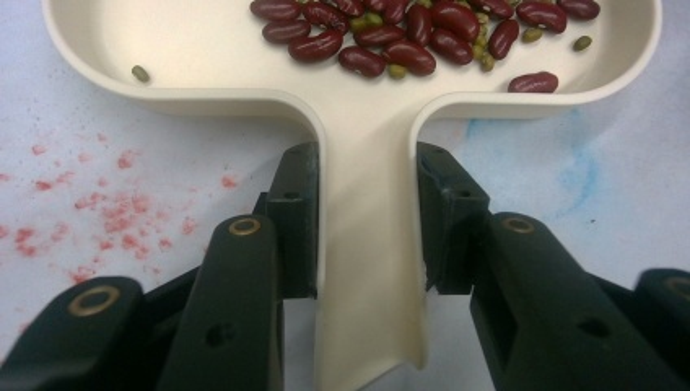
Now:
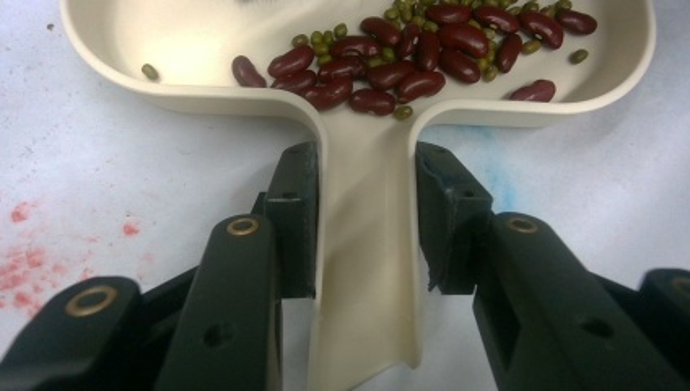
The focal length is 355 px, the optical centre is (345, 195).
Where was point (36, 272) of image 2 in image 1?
[141, 218]
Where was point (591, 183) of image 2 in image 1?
[675, 164]
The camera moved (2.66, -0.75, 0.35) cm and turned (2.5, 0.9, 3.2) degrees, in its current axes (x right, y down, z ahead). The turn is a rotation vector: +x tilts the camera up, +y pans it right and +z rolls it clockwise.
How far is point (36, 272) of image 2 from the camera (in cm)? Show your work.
Match in image 1: (141, 218)
Lens distortion: small
Without the rotation = (141, 218) rotated by (-2.5, -0.9, -3.2) degrees = (135, 246)
Shift in x = 135 − 36 = 99 px
Pixels from centre = 135 − 345 = -210 px
Depth = (focal length × move right − pixels from centre × move ahead) / shift = (355 × 2.66 − (-210) × 0.35) / 99 = (944.3 − (-73.5)) / 99 = 1017.8 / 99 = 10.3 cm
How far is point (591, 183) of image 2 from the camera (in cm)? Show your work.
Match in image 1: (675, 164)
Lens distortion: small
Without the rotation = (675, 164) rotated by (-2.5, -0.9, -3.2) degrees = (662, 162)
Shift in x = 662 − 591 = 71 px
Pixels from centre = 662 − 345 = 317 px
Depth = (focal length × move right − pixels from centre × move ahead) / shift = (355 × 2.66 − 317 × 0.35) / 71 = (944.3 − 110.95) / 71 = 833.35 / 71 = 11.7 cm
